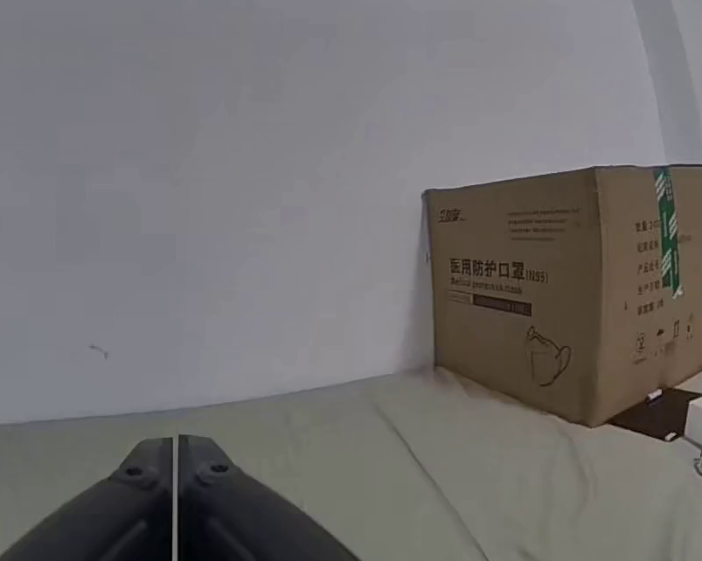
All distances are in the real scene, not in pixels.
<question>what is distance between the point at (x=6, y=219) and the point at (x=291, y=133)
Reply in plain English.</question>
<answer>~75.0 cm</answer>
<question>what is distance between the point at (x=82, y=334) and the point at (x=20, y=255)
Reply in plain English.</question>
<answer>~24.5 cm</answer>
<question>what is distance between the point at (x=553, y=390) and the point at (x=260, y=310)
Reply in plain English.</question>
<answer>~72.5 cm</answer>
<question>Which is more close to camera, the point at (x=291, y=133) or the point at (x=6, y=219)? Reply in plain English.</question>
<answer>The point at (x=6, y=219) is nearer the lens.</answer>
<question>For the point at (x=404, y=349) and the point at (x=553, y=390), whose distance to the camera is larger? Reply in plain English.</question>
<answer>The point at (x=404, y=349) is further away.</answer>
